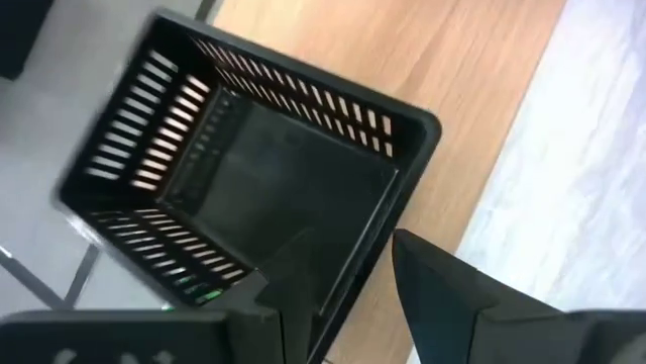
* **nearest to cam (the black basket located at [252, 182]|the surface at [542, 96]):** the surface at [542, 96]
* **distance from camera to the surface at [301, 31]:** 36.9 cm
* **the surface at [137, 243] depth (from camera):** 27.9 cm
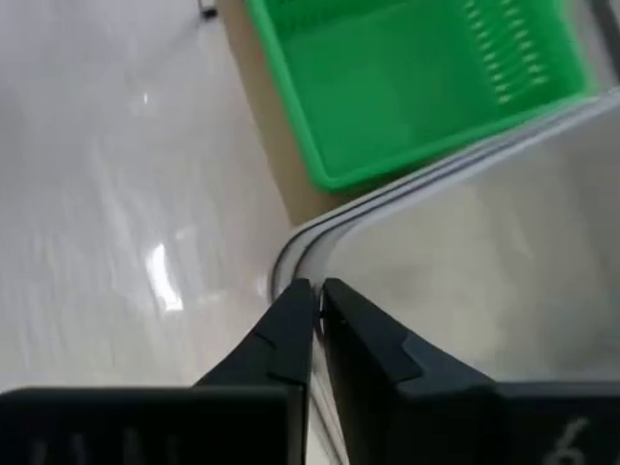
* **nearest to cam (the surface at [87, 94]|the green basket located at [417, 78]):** the green basket located at [417, 78]
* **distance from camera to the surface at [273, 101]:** 28.3 cm
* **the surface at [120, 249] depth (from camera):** 39.9 cm
